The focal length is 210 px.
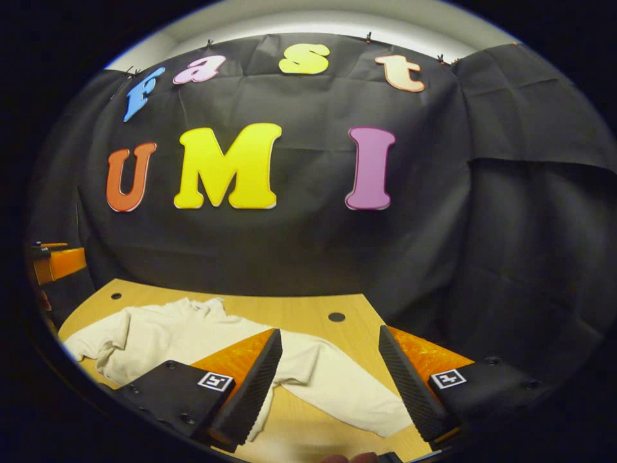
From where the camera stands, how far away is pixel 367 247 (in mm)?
679

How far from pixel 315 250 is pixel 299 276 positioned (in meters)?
0.122

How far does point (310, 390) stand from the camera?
0.984ft

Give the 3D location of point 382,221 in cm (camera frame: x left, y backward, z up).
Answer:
(-24.7, -65.4, 3.9)

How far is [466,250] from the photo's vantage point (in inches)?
23.27

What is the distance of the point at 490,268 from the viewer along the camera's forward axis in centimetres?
46.5

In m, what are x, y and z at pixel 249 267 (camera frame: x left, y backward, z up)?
(0.205, -0.675, -0.136)

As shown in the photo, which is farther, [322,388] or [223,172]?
[223,172]

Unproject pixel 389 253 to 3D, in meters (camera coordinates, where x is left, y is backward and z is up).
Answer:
(-0.285, -0.686, -0.089)

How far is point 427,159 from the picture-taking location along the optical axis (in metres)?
0.600

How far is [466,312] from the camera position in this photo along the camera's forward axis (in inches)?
20.58

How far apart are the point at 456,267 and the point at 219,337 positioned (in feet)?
2.761

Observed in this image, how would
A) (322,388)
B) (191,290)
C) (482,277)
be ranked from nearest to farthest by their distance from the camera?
1. (322,388)
2. (482,277)
3. (191,290)

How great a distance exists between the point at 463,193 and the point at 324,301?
2.264 feet

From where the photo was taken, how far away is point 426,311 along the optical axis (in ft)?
2.286

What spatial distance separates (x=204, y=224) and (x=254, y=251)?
19.9 cm

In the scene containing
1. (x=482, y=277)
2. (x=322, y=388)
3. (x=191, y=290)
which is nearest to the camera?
(x=322, y=388)

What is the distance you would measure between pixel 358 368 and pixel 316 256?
0.419 meters

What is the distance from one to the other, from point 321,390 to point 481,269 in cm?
64.3

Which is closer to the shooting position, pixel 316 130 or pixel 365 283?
pixel 316 130

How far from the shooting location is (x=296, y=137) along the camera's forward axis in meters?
0.585

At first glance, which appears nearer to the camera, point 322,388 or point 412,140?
point 322,388

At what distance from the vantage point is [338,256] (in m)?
0.684
